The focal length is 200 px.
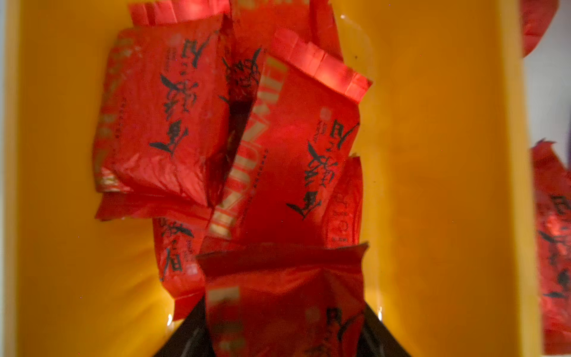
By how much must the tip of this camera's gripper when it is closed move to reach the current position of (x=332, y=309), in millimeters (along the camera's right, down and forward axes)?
(15, -13, -35)

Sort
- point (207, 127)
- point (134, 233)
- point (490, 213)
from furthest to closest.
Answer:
1. point (134, 233)
2. point (207, 127)
3. point (490, 213)

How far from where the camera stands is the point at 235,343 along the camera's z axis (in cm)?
5.8

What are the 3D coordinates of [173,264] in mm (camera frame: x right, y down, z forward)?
(-58, 45, 106)

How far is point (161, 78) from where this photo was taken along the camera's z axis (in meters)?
0.095

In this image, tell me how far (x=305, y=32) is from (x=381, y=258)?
0.123 m

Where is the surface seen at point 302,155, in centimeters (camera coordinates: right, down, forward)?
(0.8, -0.7, 8.2)

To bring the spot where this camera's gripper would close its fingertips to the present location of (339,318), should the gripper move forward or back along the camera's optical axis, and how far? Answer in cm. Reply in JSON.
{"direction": "back", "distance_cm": 3.5}

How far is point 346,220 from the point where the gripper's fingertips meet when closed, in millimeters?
44

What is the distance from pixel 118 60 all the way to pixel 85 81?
0.018 meters

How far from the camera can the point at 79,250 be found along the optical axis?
9.0 centimetres

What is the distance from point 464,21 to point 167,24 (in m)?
0.129

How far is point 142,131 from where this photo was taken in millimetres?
91

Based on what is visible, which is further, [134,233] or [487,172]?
[134,233]

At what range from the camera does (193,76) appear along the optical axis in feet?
0.303

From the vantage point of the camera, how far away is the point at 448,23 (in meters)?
0.072

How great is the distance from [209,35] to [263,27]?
0.027m

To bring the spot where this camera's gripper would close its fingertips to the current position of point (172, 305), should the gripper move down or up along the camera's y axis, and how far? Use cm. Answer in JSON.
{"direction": "down", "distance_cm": 2.7}

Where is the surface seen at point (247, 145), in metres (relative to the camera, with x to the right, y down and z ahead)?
(-0.013, -0.010, 0.076)

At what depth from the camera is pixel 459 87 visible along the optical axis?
0.231 ft

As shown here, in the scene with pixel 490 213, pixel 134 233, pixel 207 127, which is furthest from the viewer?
pixel 134 233

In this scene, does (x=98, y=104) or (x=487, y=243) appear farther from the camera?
(x=98, y=104)

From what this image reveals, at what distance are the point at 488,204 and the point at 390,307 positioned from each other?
8.0 cm

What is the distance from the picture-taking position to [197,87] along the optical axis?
0.091 meters

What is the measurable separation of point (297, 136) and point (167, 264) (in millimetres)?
92

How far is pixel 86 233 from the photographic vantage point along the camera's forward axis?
9.2cm

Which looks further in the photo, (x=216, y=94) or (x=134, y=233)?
(x=134, y=233)
